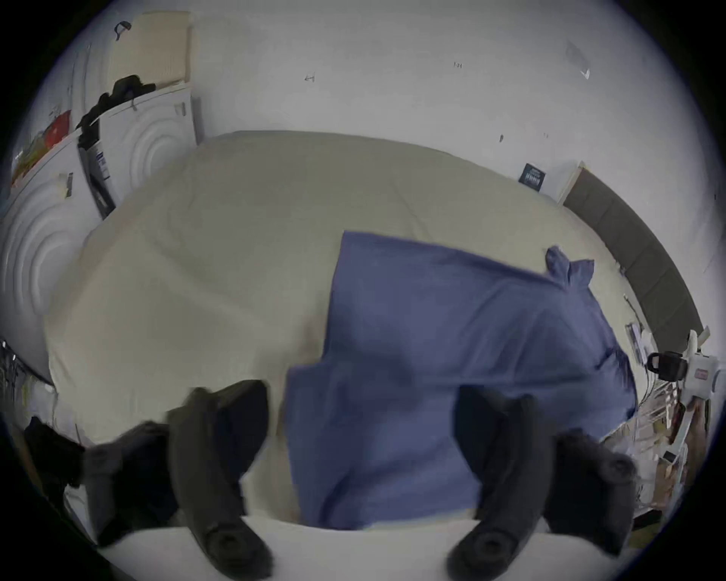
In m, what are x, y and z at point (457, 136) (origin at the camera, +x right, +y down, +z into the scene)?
(0.460, -0.761, 0.808)

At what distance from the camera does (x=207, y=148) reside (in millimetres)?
569

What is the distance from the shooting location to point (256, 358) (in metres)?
0.183

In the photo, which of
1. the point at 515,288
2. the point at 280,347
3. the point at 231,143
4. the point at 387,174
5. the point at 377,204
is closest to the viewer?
the point at 280,347

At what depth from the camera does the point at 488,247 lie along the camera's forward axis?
1.152ft

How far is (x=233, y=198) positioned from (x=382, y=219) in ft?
0.947

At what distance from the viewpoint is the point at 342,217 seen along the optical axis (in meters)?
0.330

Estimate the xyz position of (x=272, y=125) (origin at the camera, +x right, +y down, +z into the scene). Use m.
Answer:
(-0.456, -0.828, 0.795)

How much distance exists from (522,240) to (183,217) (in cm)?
71.7

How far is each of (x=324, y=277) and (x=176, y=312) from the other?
191 mm

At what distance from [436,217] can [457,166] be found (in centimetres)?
52.2

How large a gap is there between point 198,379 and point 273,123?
1.151 m

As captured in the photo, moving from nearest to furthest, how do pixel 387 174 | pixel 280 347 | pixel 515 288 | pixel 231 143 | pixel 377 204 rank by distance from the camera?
pixel 280 347 → pixel 515 288 → pixel 377 204 → pixel 387 174 → pixel 231 143

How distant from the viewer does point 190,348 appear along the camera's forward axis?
173 mm

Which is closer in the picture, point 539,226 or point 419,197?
point 419,197

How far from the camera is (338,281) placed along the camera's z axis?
0.244 meters

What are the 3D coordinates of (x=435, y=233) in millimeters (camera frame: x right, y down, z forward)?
(122, -98, 342)

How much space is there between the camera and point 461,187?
51.9 cm

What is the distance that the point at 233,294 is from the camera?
0.219m

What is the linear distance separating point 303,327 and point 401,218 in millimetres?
249

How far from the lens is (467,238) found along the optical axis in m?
0.352

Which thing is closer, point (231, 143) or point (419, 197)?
point (419, 197)

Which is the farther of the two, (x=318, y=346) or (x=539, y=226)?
(x=539, y=226)
